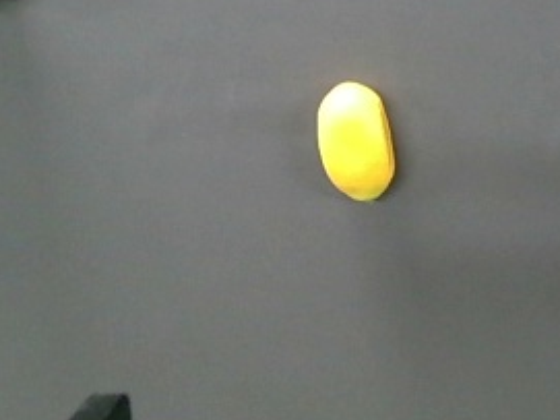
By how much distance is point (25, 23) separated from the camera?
0.60 metres

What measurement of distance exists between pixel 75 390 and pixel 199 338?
114mm

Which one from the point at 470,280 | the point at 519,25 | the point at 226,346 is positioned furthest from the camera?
the point at 226,346

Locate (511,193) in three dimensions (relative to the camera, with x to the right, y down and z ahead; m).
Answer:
(0.171, -0.012, 0.575)

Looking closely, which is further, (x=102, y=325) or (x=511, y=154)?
(x=102, y=325)

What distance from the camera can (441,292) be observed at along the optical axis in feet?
2.00

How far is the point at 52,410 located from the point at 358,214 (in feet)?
1.00

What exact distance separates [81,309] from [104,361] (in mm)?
46

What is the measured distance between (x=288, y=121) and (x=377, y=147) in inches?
3.03

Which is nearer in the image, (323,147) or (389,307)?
(323,147)

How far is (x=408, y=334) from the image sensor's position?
0.63m

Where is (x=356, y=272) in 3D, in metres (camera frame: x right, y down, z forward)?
(0.060, 0.047, 0.617)

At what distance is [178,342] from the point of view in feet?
2.18

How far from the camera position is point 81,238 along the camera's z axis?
2.136 feet

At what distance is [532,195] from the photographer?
22.52 inches

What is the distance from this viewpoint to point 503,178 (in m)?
0.57

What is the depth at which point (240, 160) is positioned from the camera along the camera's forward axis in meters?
0.61

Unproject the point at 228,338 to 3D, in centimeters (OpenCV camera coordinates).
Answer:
(-3.7, 9.9, 65.5)

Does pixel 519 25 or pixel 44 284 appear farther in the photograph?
pixel 44 284

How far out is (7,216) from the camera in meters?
0.66

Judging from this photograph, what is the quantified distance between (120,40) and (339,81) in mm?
160

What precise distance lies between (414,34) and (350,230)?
0.509 ft

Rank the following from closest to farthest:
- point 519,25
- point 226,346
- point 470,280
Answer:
point 519,25 → point 470,280 → point 226,346
